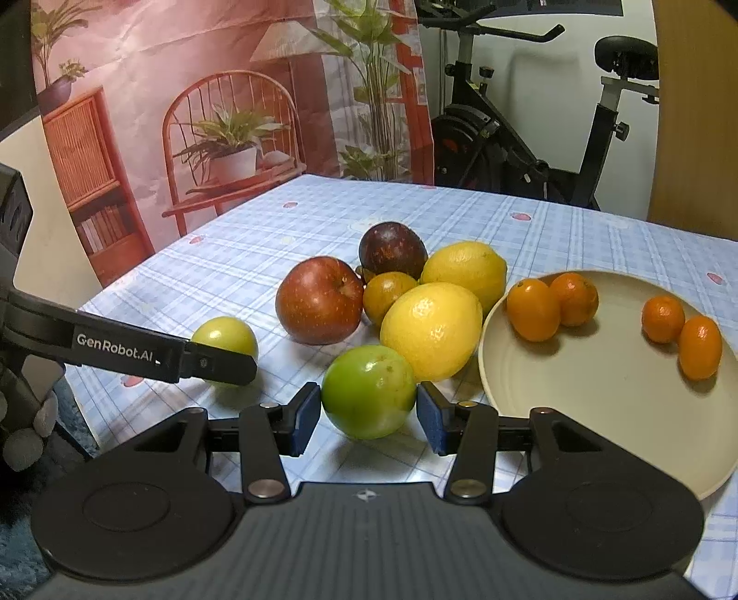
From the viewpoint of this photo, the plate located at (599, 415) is 160 millimetres away.
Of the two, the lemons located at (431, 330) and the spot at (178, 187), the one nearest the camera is the lemons located at (431, 330).
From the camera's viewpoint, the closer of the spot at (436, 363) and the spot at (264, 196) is the spot at (436, 363).
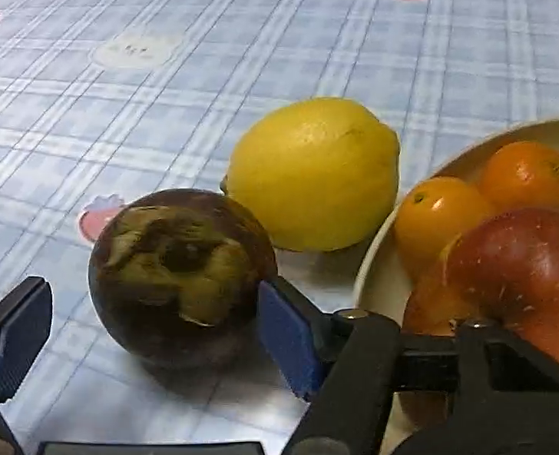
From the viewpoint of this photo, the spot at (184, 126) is 292 millimetres away.
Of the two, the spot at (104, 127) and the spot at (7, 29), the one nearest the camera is the spot at (104, 127).
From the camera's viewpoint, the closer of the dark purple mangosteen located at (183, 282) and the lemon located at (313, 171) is the dark purple mangosteen.
